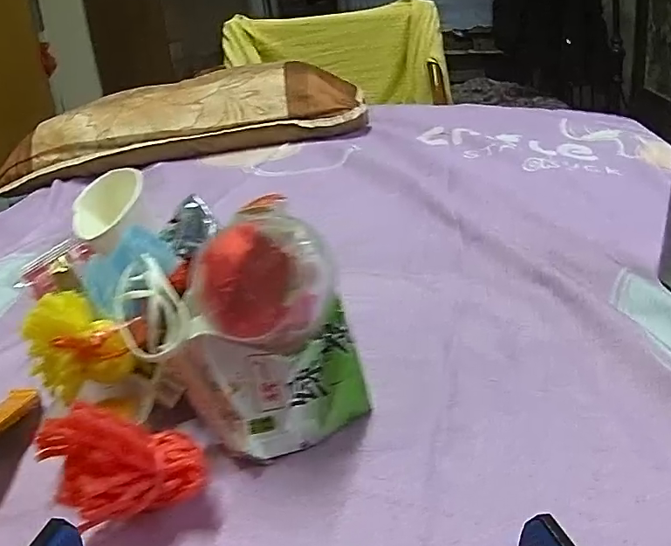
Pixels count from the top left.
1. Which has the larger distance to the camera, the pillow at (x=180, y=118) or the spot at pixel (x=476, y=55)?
the spot at pixel (x=476, y=55)
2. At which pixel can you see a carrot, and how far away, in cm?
not found
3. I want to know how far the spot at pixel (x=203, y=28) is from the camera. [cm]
266.6 centimetres
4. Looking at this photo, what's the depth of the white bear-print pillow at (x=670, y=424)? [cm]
no white bear-print pillow visible
